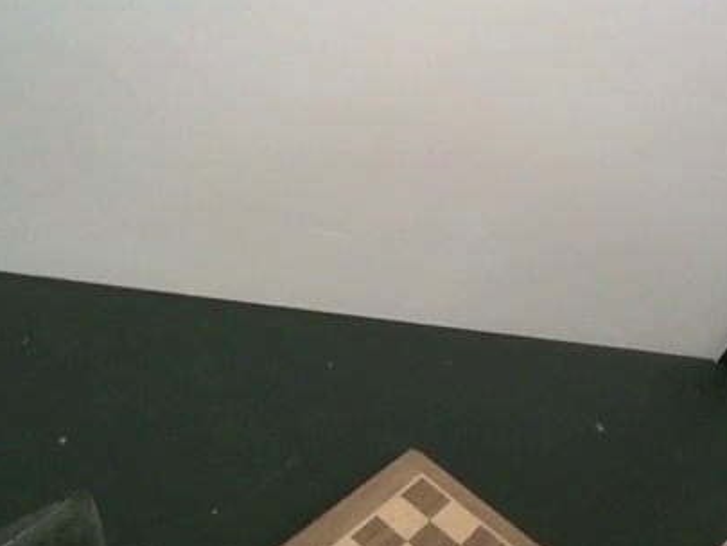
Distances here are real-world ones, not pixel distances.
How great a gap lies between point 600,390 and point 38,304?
592 millimetres

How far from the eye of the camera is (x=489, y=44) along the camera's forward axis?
651 mm

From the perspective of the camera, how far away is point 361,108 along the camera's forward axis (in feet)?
2.18

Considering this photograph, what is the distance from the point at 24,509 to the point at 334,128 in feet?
1.32

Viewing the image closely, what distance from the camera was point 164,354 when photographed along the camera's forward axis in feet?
2.07

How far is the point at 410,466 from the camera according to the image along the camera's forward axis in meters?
0.57

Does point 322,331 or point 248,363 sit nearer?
point 248,363

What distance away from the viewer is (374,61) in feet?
2.10

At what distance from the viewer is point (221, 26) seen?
598 mm

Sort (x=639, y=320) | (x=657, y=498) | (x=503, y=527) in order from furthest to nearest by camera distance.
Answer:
(x=639, y=320)
(x=657, y=498)
(x=503, y=527)

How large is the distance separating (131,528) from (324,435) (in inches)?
6.96

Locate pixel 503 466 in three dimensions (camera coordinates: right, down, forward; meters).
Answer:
(0.130, 0.178, 0.637)

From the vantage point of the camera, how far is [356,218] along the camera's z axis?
0.73 metres

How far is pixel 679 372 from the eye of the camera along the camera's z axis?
2.939ft

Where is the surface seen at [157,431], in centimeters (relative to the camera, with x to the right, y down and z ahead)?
(-15.8, 12.3, 55.3)

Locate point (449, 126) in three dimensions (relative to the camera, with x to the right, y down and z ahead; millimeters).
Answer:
(85, -143, 692)

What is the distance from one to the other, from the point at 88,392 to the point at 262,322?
19.2cm

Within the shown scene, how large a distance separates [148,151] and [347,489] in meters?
0.34

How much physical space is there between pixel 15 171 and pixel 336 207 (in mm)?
286

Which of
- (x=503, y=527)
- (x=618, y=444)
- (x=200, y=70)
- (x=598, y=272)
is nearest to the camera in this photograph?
(x=503, y=527)

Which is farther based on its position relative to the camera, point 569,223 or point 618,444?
point 569,223

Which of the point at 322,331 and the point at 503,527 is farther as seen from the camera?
the point at 322,331

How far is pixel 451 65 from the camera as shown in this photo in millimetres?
657
